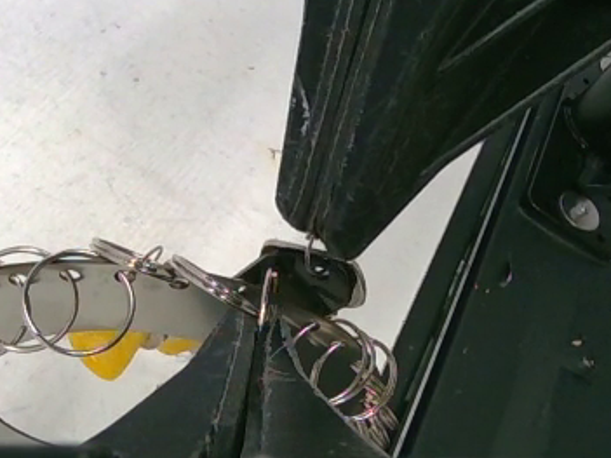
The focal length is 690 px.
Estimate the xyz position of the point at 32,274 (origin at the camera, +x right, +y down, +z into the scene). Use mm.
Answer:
(-59, 10, 144)

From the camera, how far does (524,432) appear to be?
1.161 ft

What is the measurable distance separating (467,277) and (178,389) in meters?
0.321

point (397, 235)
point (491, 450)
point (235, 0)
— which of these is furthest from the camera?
point (235, 0)

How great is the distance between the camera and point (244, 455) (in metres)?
0.075

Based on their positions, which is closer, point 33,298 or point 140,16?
point 33,298

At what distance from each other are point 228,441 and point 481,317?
323 millimetres

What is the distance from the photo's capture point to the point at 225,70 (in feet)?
1.324

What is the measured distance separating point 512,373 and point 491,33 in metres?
0.281

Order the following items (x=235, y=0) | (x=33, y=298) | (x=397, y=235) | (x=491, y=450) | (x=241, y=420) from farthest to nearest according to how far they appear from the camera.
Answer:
(x=235, y=0) → (x=397, y=235) → (x=491, y=450) → (x=33, y=298) → (x=241, y=420)

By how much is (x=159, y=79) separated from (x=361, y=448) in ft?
1.099

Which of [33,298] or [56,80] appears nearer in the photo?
[33,298]

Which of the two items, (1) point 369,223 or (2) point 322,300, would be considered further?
(2) point 322,300

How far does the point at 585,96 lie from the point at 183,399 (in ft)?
1.476

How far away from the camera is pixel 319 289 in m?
0.155

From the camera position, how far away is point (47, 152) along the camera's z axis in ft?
1.091

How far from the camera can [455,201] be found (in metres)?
0.426

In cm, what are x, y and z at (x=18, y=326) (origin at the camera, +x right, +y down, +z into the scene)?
(-6.4, 2.2, 14.9)

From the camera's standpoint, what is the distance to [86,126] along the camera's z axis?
0.348 meters

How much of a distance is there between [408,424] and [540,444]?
2.92 inches

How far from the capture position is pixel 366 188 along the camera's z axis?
0.126 meters

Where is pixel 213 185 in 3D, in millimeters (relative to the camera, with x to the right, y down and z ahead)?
(-49, -23, 359)

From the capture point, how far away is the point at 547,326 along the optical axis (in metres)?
0.396
